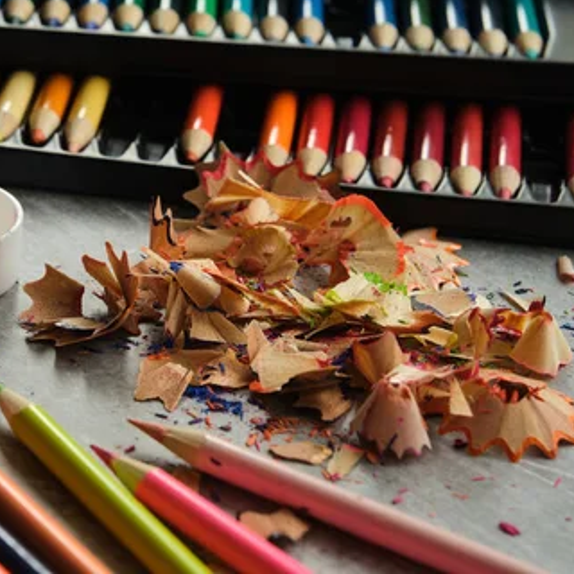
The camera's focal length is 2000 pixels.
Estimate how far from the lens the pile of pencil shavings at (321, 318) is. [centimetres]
Around 40.2 cm

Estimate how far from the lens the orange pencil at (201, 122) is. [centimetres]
Around 45.6 cm

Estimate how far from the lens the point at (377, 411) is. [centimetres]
Around 37.7 cm

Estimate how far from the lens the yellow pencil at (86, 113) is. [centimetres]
Around 45.8 cm

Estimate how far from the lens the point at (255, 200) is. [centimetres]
Around 42.1 cm

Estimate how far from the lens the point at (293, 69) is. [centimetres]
Around 46.0 cm

